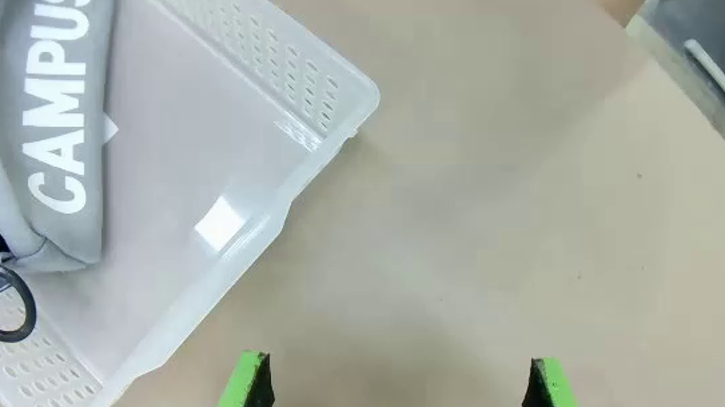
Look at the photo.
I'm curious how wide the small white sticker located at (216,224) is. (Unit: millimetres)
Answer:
Approximately 24 mm
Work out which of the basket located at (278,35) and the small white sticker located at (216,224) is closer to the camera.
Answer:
The basket
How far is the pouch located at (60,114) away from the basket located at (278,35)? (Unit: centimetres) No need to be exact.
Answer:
Approximately 14 cm
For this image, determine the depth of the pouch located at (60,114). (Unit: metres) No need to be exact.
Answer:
Approximately 0.23 m
